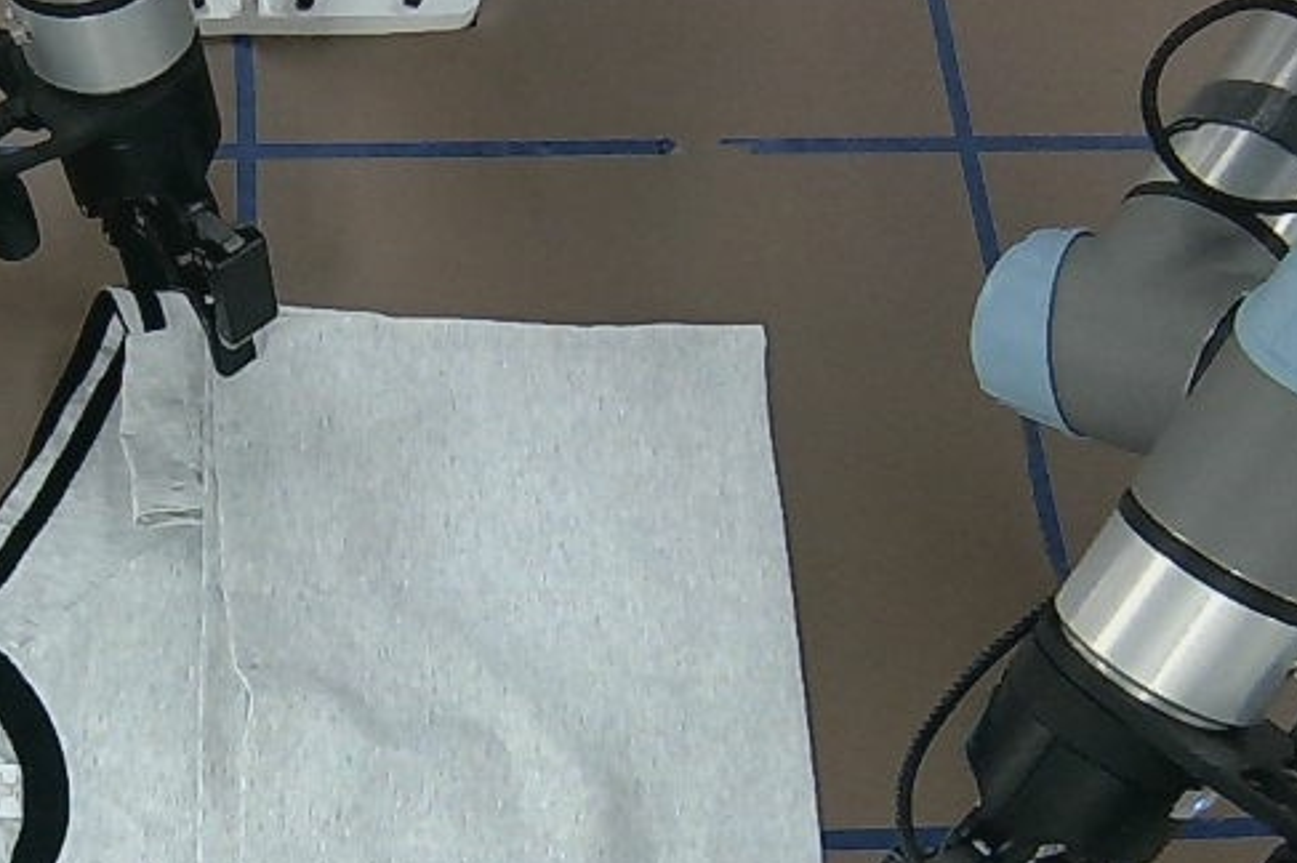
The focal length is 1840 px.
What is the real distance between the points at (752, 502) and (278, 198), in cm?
30.3
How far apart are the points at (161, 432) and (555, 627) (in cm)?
21.7
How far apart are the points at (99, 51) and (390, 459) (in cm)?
25.0
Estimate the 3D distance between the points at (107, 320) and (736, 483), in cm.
32.7
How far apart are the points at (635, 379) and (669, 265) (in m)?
0.08
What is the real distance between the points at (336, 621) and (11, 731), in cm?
16.0
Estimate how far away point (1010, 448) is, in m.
0.94
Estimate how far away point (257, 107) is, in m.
1.01
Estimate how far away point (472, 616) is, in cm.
88.0
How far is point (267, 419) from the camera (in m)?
0.92
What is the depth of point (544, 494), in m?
0.91
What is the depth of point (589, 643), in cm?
88.2
